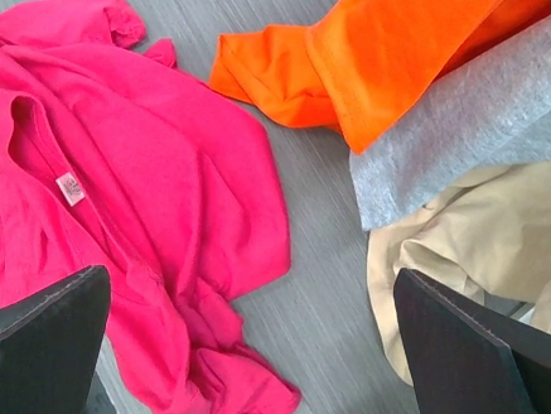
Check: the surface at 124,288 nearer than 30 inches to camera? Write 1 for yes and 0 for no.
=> 1
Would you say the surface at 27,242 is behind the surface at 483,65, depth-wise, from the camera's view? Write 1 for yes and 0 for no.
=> 1
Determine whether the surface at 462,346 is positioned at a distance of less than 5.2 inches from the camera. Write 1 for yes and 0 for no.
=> 1
